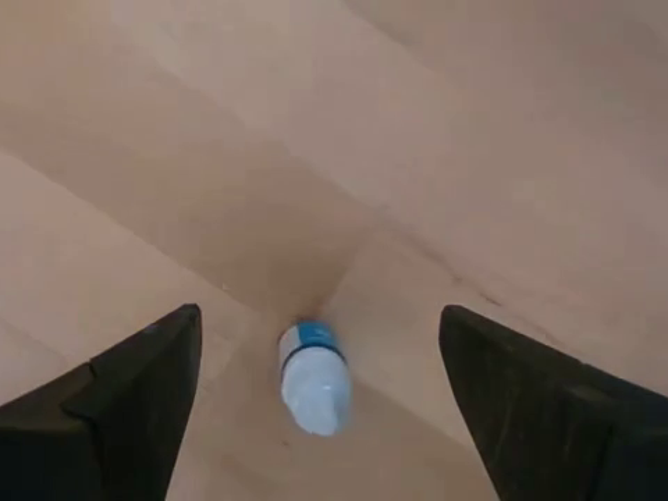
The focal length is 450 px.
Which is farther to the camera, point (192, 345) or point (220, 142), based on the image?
point (220, 142)

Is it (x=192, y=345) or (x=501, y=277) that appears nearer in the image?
(x=192, y=345)

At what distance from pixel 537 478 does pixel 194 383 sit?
65 mm

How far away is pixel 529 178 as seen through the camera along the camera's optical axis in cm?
14.2

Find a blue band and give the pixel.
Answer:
(317, 334)

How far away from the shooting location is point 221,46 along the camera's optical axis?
12.8cm

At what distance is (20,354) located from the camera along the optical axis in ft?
0.434

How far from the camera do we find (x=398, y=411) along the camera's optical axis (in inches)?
5.80

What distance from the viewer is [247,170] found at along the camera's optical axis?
13.3 cm

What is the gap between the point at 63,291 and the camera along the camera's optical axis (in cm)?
13.2

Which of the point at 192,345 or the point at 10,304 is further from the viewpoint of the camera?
the point at 10,304

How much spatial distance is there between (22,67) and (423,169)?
12.2 cm

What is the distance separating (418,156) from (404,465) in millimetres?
100

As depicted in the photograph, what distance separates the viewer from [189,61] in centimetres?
12.7

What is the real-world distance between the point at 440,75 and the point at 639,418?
106 millimetres

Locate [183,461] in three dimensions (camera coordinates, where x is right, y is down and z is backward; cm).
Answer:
(-4.9, 6.9, -14.2)

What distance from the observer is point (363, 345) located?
14.4 centimetres

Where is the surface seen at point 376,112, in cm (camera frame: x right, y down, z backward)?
(1.2, -4.1, -13.5)
